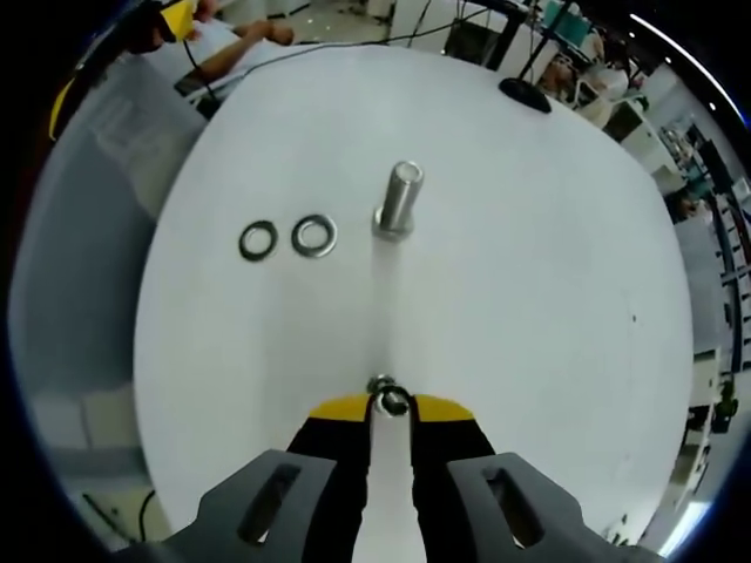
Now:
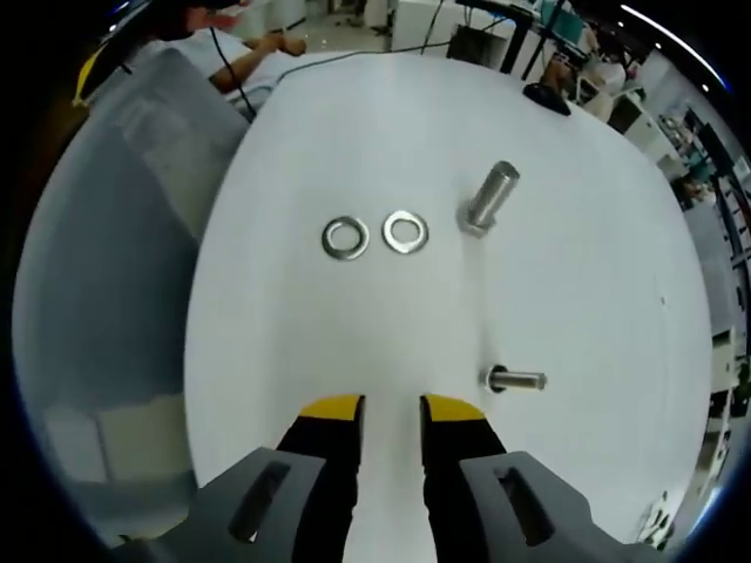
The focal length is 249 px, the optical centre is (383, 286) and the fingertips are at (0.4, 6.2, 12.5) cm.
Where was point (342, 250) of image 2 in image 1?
[255, 253]
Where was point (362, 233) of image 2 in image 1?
[273, 237]
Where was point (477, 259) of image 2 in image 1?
[390, 265]
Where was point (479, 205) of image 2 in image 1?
[388, 210]
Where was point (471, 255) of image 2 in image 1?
[382, 260]
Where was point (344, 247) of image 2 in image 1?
[257, 250]
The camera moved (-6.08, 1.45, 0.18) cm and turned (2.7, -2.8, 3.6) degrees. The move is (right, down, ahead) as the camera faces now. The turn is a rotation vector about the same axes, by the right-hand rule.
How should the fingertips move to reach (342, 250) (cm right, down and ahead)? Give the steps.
Match in image 1: (255, 253)
Lens distortion: too large to triangulate
Depth by eye ≈ 17.5 cm
Right of the camera = (x - centre x) * depth / focal length = (342 - 383) * 17.5 / 249 = -2.9 cm
Down from the camera = (y - centre y) * depth / focal length = (250 - 286) * 17.5 / 249 = -2.5 cm
From the fingertips = (right, down, depth) - fingertips = (-2.9, -2.5, 17.5) - (0.4, 6.2, 12.5) = (-3.3, -8.7, 5.0) cm
Between the fingers? no
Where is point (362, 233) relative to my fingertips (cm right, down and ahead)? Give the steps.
Match in image 1: (273, 237)
Lens distortion: too large to triangulate
Depth by eye ≈ 18.0 cm
Right of the camera = (x - centre x) * depth / focal length = (362 - 383) * 18.0 / 249 = -1.5 cm
Down from the camera = (y - centre y) * depth / focal length = (233 - 286) * 18.0 / 249 = -3.8 cm
From the fingertips = (right, down, depth) - fingertips = (-1.5, -3.8, 18.0) - (0.4, 6.2, 12.5) = (-1.9, -10.0, 5.5) cm
Between the fingers? no
